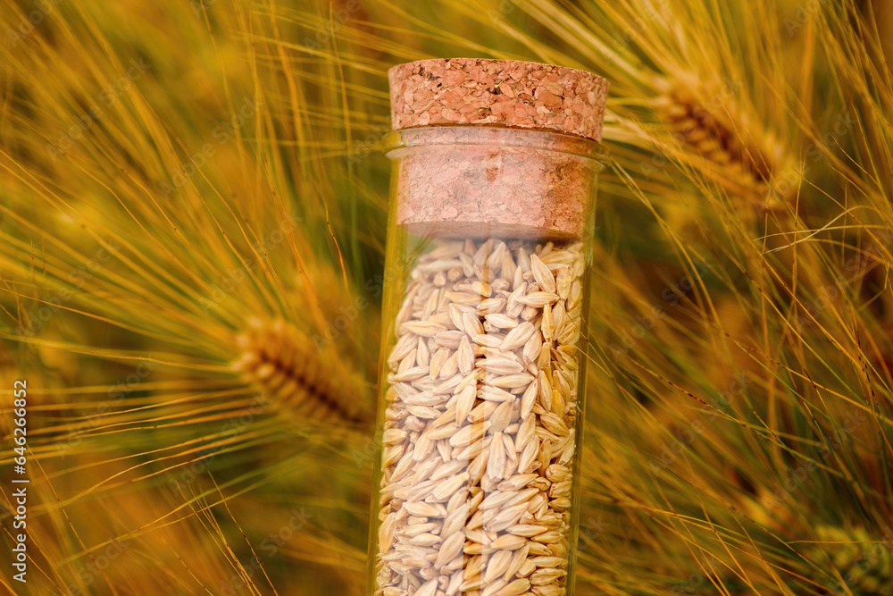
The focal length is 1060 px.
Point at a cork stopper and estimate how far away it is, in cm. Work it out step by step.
Location: (496, 96)
Opposite edges: (391, 88), (604, 101)
Size in pixels = √((604 − 391)² + (101 − 88)²) = 213 px
Actual size ≈ 3.6 cm
Distance from the camera = focal length × actual size ÷ size in pixels = 1060 × 3.6 ÷ 213 = 17.9 cm
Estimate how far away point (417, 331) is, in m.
0.19
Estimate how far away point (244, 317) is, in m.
0.23
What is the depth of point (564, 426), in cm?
18.9
